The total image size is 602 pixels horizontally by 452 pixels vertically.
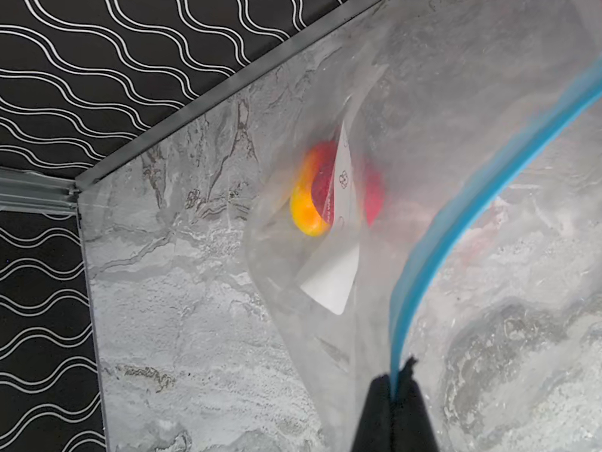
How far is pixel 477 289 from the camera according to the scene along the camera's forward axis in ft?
1.050

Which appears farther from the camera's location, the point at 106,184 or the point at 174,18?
the point at 106,184

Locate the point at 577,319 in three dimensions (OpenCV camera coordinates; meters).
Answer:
(0.211, 0.069, 0.277)

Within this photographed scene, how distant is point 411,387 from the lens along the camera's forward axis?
0.300 feet

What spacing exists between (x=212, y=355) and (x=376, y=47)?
338mm

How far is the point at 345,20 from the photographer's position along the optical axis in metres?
0.420

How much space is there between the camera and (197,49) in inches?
18.58

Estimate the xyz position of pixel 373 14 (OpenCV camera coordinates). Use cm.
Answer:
(7.5, -20.5, 39.0)

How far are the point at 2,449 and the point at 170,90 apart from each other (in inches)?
15.24

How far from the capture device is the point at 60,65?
459 millimetres

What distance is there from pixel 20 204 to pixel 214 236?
0.950 ft

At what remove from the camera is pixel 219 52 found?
1.575ft

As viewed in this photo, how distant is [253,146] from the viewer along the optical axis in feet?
1.503

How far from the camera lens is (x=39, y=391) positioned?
0.565 meters

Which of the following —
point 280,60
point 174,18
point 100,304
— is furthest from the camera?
point 100,304

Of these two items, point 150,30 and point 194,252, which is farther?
point 194,252

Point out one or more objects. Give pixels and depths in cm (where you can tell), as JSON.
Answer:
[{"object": "clear zip-top bag", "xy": [487, 42]}, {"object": "yellow-orange fruit", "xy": [303, 210], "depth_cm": 40.9}]

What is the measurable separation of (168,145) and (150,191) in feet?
0.179
